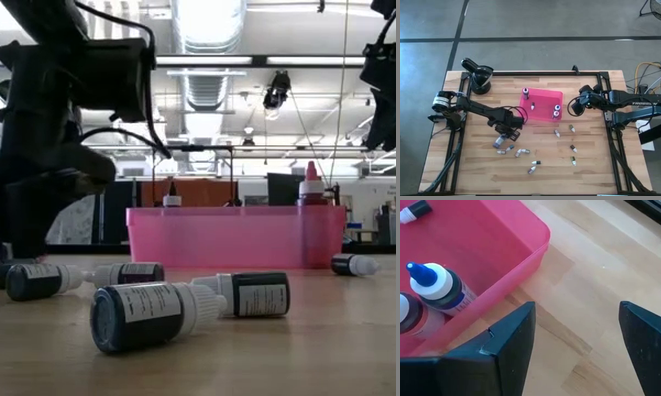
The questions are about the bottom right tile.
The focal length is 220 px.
gripper to the tray at pixel (517, 237): go left or go right? Answer in a sentence. Answer: For alignment with the tray at pixel (517, 237), the direction of travel is left.
would 9cm of forward travel leave the gripper short of the tray at pixel (517, 237)
True or false? Answer: True.
